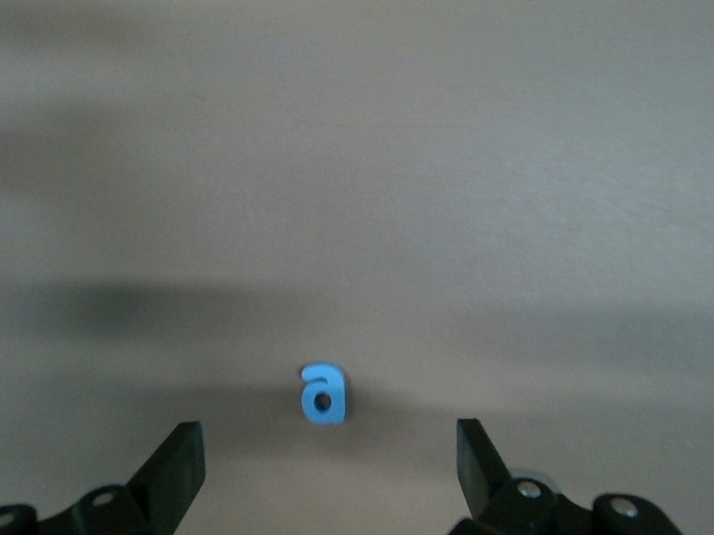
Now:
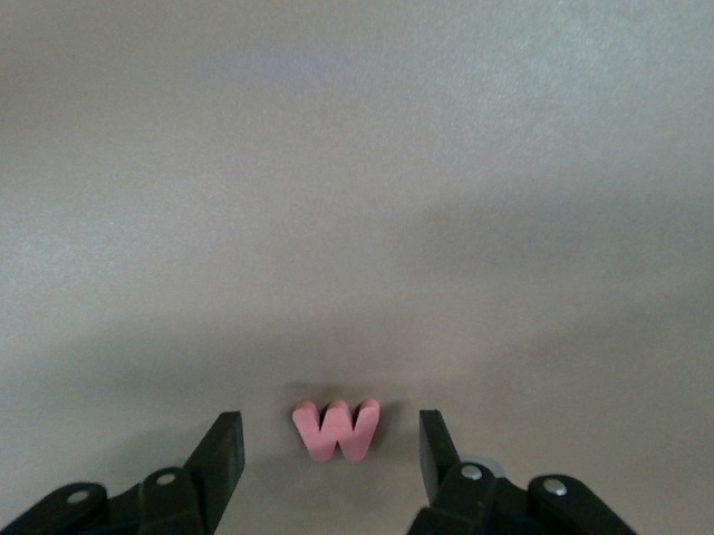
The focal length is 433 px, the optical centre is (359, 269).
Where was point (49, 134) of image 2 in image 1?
[65, 363]
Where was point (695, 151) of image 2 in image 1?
out of view
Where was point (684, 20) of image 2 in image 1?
hidden
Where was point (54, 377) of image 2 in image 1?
out of view
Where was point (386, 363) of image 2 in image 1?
out of view
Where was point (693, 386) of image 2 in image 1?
out of view
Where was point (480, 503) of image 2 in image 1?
on the gripper
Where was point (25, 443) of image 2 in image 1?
out of view
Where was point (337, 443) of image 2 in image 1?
out of view
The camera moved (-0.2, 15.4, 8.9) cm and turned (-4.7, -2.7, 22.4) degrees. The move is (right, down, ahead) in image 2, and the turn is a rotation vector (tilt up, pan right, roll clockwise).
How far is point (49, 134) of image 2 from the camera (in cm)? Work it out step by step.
Match in image 1: (65, 363)
Lens distortion: small
Without the rotation = (65, 363) rotated by (4.7, 2.7, -22.4) degrees = (148, 420)
Disparity in y = 420 - 134 = 286 px
Pixels from centre = 420 - 269 = 151 px
Depth = (focal length * move down - pixels from centre * move ahead) / disparity = (433 * 15.4 - 151 * 8.9) / 286 = (6668.2 - 1343.9) / 286 = 5324.3 / 286 = 18.6 cm
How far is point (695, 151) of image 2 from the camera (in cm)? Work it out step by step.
Match in image 1: out of view, so can't triangulate
Depth ~ 16.7 cm
